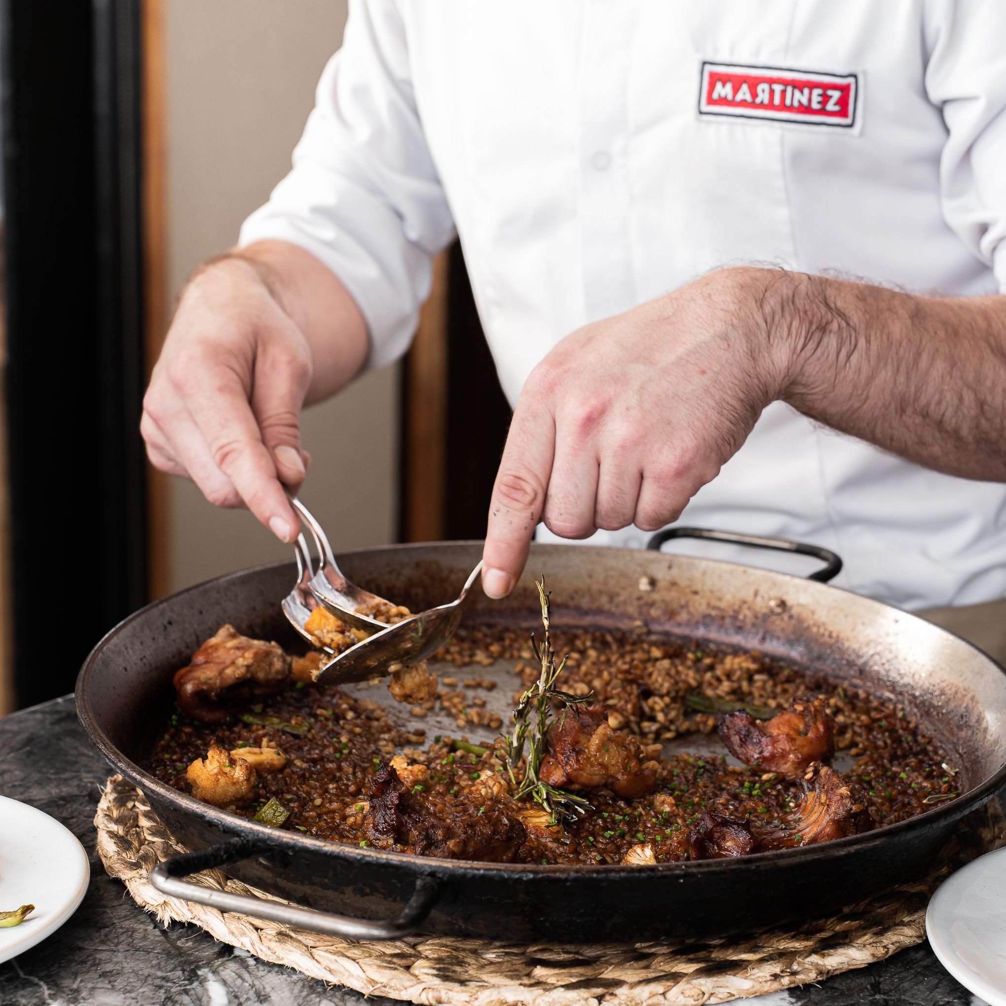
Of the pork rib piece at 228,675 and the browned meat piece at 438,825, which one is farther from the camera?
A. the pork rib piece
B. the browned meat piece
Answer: A
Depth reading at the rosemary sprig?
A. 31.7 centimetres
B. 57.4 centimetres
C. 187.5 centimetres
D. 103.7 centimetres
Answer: D
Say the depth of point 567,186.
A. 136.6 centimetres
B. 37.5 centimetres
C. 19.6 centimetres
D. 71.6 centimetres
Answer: A
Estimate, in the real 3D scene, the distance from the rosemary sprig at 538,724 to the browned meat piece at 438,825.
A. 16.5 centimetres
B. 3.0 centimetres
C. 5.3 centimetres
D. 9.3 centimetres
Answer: D
